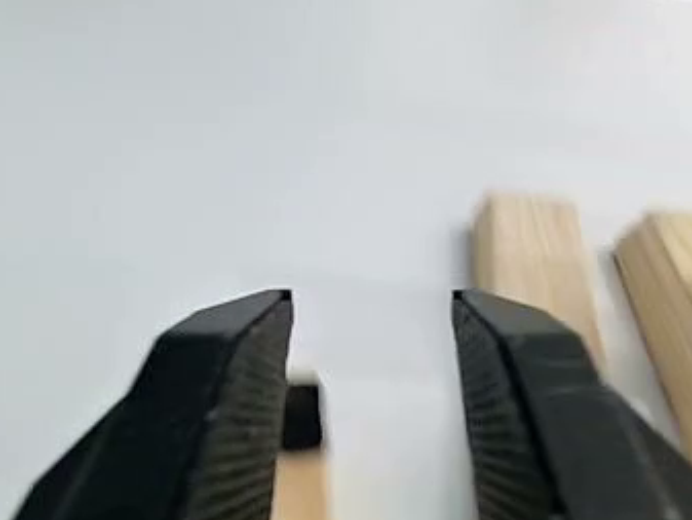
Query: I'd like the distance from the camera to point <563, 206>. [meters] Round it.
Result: approx. 0.23 meters
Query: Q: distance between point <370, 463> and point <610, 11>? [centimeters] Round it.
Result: approx. 36 centimeters
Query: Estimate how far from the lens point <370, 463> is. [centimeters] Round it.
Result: approx. 17 centimeters
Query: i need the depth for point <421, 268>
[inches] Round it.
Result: approx. 9 inches
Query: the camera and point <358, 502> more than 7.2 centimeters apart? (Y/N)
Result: Y
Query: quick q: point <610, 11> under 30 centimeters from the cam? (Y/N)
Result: N
